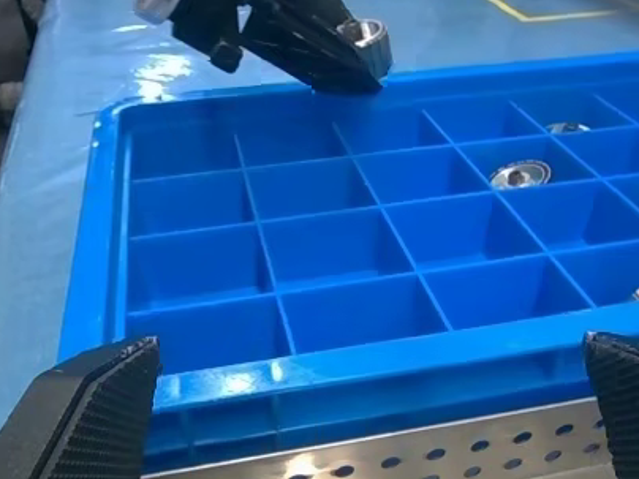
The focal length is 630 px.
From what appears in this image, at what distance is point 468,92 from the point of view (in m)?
0.38

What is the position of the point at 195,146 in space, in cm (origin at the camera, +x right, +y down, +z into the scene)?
(-6.9, -5.1, 34.8)

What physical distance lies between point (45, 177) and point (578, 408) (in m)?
0.35

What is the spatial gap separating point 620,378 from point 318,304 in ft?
0.52

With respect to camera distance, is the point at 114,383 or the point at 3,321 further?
the point at 3,321

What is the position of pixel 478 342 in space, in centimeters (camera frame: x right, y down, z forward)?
(5.0, 3.3, 19.6)

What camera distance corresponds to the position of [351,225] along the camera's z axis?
0.941ft

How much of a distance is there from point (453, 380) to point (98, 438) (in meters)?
0.14

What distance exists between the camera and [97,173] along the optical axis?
11.14 inches

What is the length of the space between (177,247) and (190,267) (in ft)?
0.04

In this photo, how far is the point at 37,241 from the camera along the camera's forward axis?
347mm

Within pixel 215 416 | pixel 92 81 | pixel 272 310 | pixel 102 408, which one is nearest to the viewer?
pixel 102 408

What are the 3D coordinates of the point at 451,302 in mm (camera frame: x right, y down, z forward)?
(55, 27, 260)

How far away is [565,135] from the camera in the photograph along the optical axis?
1.136ft

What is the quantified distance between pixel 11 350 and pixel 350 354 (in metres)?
0.17

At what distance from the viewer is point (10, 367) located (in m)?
0.27

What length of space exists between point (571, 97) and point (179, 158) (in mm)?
241

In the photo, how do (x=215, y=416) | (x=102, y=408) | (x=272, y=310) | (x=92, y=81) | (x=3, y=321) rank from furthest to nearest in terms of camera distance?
1. (x=92, y=81)
2. (x=3, y=321)
3. (x=272, y=310)
4. (x=215, y=416)
5. (x=102, y=408)

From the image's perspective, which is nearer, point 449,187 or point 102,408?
point 102,408

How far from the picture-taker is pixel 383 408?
198 mm

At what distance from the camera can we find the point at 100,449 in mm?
75

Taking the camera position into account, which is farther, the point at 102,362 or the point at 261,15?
the point at 261,15

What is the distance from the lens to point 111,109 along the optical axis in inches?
13.16
